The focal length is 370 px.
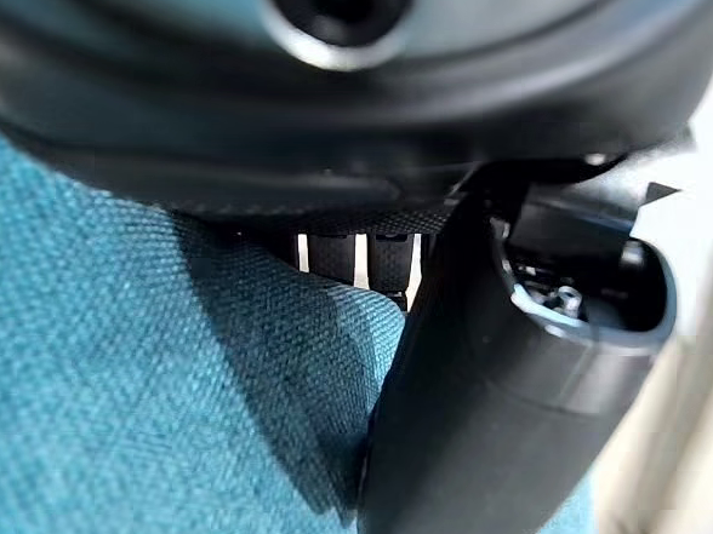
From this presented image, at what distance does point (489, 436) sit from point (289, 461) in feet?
0.127

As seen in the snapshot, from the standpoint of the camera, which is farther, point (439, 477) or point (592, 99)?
point (439, 477)

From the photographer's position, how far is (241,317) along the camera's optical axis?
0.240ft

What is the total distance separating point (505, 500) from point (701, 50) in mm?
79

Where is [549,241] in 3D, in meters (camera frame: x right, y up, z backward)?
(0.033, 0.004, -0.060)

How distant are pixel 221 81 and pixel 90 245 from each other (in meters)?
0.037

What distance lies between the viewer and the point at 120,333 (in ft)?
0.207

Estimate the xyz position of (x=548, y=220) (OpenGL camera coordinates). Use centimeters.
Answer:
(3.2, 0.8, -5.9)

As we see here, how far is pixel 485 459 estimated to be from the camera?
0.213ft

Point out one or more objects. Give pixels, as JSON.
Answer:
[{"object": "teal cloth", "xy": [160, 391]}]

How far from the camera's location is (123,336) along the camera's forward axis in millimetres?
63

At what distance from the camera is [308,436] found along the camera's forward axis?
7.6cm

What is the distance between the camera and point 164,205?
0.221 feet

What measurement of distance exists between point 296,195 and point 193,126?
0.058 feet

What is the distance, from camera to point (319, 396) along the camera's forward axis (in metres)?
0.079

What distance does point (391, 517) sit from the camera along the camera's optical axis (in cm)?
7.8
